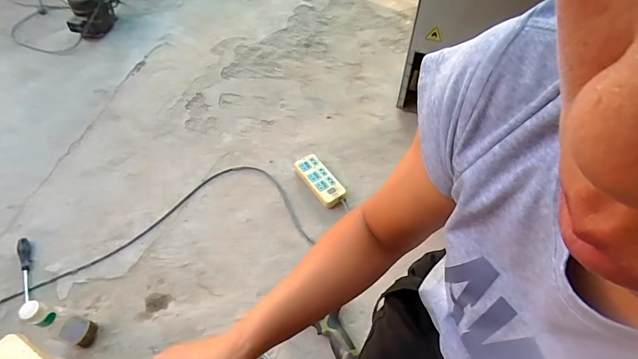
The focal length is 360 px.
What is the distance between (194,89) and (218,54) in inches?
8.06

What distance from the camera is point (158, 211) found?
1088 millimetres

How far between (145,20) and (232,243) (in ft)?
4.097

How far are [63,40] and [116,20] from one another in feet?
0.835

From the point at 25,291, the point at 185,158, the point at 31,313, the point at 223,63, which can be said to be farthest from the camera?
the point at 223,63

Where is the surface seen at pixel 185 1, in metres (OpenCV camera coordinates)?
(-0.673, -0.899, 1.810)

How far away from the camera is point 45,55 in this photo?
1.533 meters

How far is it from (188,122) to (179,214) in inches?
15.21

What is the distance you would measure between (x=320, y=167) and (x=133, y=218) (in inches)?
23.09

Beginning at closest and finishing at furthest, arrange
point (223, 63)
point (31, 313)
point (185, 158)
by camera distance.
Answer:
point (31, 313)
point (185, 158)
point (223, 63)

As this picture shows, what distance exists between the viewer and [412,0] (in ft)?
5.581

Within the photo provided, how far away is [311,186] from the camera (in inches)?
43.62

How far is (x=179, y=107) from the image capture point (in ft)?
4.458

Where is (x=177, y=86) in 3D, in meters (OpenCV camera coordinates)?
(-0.555, -0.363, 1.409)

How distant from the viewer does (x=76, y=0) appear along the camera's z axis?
150.6cm

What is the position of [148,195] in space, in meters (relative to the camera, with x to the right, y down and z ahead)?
(-0.532, 0.050, 1.121)

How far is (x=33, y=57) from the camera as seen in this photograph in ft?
4.986

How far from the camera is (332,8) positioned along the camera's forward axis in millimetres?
1705

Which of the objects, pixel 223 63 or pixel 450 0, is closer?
pixel 450 0

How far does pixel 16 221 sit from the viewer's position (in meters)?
1.055

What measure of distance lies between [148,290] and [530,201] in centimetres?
96.5

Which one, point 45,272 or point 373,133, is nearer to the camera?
point 45,272

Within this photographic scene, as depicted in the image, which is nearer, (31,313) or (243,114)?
(31,313)
